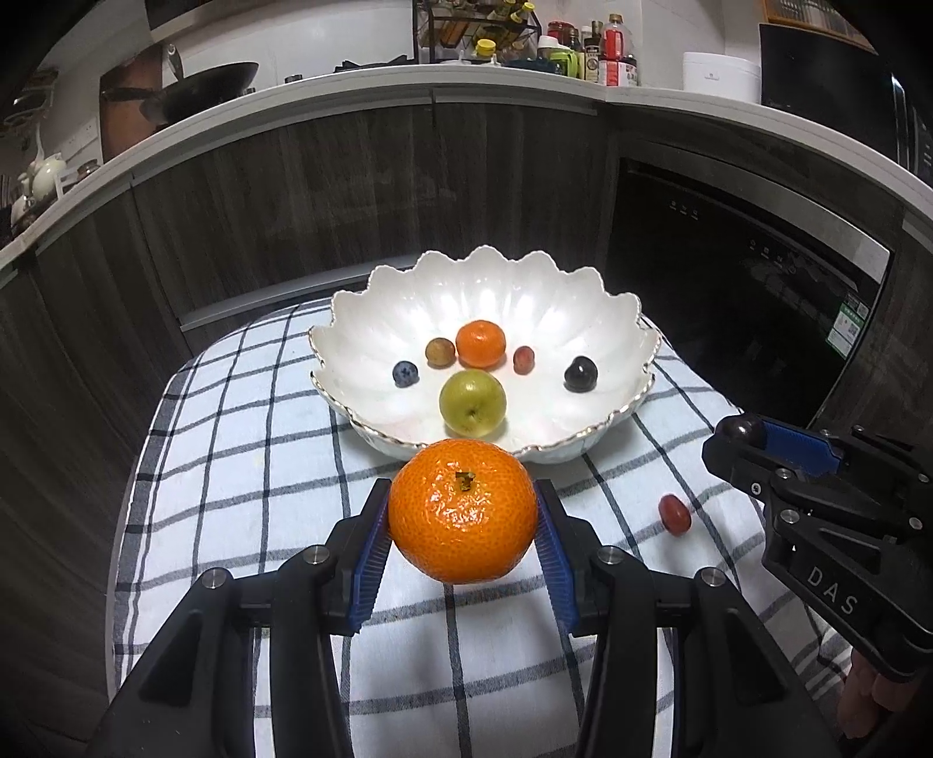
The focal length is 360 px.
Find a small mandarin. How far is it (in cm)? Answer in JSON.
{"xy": [480, 343], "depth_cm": 30.7}
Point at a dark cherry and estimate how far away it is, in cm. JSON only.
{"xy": [581, 374], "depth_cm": 28.7}
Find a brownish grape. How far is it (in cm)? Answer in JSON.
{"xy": [439, 352], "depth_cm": 31.6}
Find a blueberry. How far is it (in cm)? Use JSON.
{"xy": [406, 374], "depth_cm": 30.5}
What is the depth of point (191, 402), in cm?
30.6
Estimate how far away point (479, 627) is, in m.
0.170
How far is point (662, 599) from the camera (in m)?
0.061
